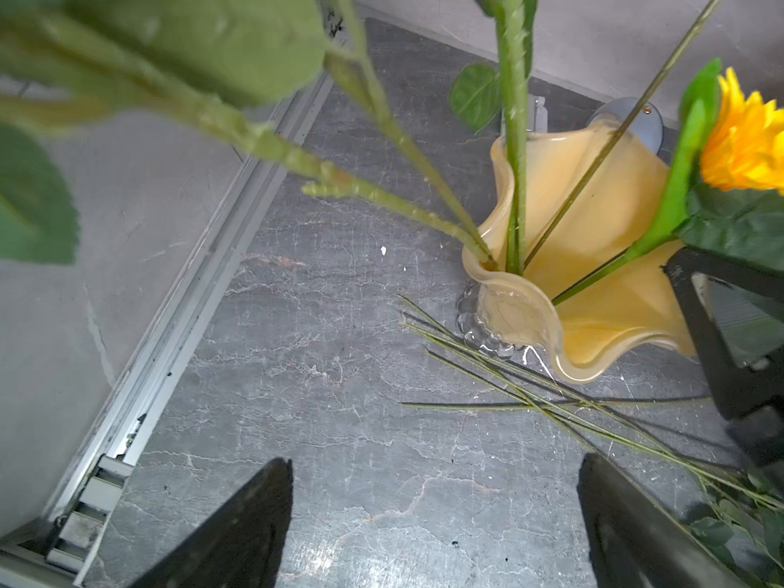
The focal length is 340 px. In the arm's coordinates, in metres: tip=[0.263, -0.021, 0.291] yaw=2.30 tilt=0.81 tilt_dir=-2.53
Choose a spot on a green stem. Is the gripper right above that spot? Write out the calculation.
Green stem: pixel (602, 154)
Spot straight below the gripper: (403, 430)
Gap right in the picture ≈ 0.109 m
Gap up in the picture ≈ 0.157 m
Picture right, in the arm's axes = (cos(yaw), sin(yaw)) = (cos(2.30), sin(2.30)) = (-0.666, 0.746)
Picture up, in the arm's axes = (-sin(yaw), cos(yaw)) = (-0.746, -0.666)
Move = gap right × picture right + gap up × picture up = 0.109 × (-0.666, 0.746) + 0.157 × (-0.746, -0.666) = (-0.190, -0.023) m
Target = tip + move = (0.263, -0.021) + (-0.190, -0.023) = (0.073, -0.044) m
Length of the move = √((-0.190)² + (-0.023)²) = 0.191 m
Lined up (within 0.02 m)? 0.191 ≥ 0.02, so no
